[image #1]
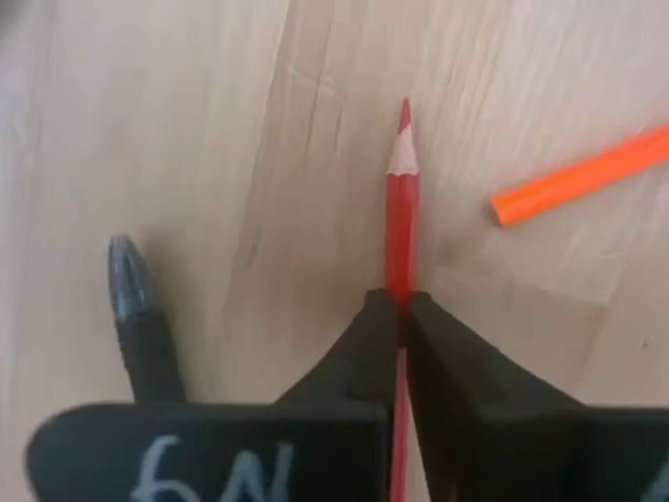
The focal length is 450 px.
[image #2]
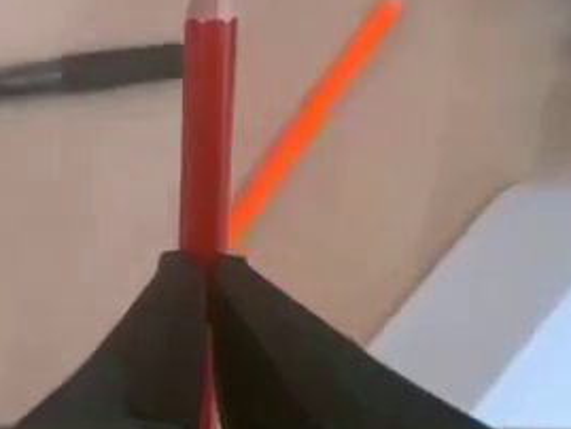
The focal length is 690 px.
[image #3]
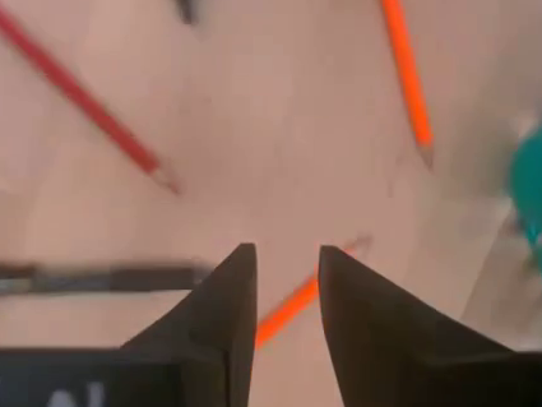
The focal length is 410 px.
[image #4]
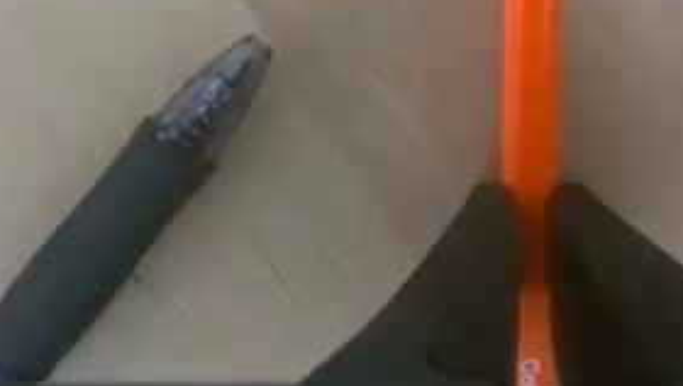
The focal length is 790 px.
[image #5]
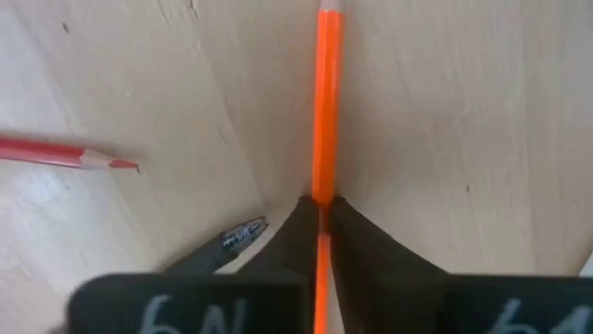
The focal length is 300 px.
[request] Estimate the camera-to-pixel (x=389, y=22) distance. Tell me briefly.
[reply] Estimated at 77mm.
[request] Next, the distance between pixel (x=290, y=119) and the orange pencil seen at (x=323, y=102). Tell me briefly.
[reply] About 11mm, straight-line.
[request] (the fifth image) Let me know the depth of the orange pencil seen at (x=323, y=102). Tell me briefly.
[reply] I'd say 83mm.
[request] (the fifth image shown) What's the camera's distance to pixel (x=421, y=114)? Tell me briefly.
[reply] Pixel (x=421, y=114) sits about 86mm away.
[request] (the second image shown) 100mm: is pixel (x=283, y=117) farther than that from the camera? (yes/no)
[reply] yes
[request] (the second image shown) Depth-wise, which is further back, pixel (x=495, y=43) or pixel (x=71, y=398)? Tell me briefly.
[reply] Pixel (x=495, y=43) is farther.
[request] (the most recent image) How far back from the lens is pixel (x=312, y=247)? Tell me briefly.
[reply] About 70mm.
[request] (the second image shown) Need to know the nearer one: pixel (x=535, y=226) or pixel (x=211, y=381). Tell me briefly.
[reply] Pixel (x=211, y=381) sits closer.
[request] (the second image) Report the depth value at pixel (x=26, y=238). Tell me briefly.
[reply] 191mm from the camera.
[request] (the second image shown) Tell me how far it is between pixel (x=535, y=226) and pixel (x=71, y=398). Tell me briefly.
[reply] Looks like 228mm.
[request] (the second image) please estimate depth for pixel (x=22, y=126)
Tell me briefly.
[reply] It's 187mm away.
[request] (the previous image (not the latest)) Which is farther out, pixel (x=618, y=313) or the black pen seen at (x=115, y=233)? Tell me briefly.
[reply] The black pen seen at (x=115, y=233) sits farther back.
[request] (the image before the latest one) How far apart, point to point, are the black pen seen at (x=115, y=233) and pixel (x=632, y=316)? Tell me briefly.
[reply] My estimate is 65mm.
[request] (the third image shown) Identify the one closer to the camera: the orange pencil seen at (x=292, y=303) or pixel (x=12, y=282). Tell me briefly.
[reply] Looks like pixel (x=12, y=282).
